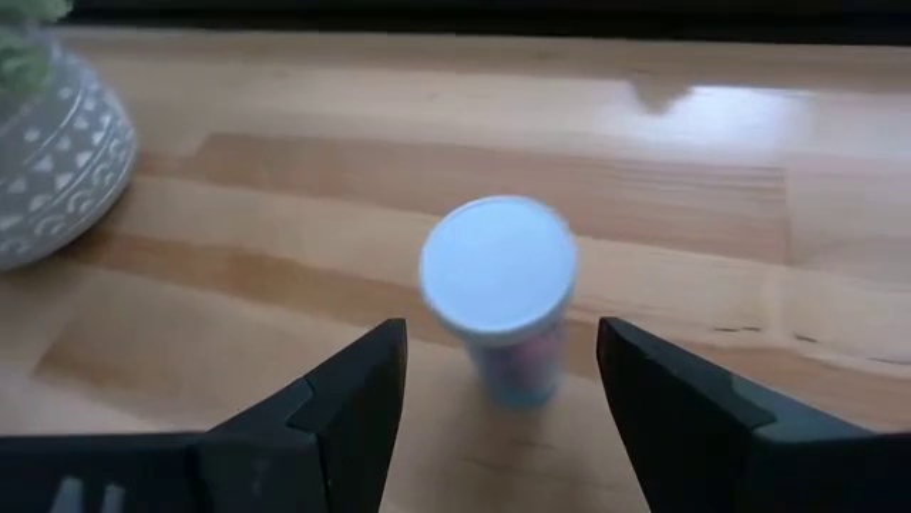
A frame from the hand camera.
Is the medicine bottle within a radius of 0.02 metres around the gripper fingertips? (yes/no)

No

